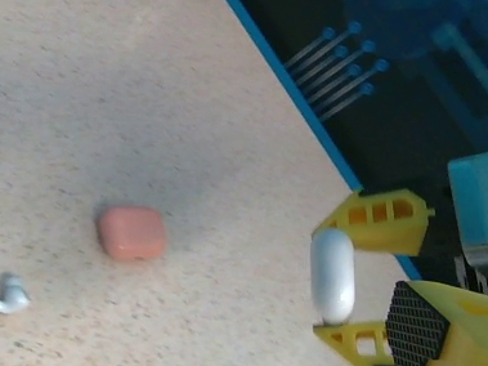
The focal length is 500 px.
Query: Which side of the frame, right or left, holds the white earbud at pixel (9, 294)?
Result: Left
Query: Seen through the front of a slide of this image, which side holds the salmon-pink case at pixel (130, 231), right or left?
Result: Left
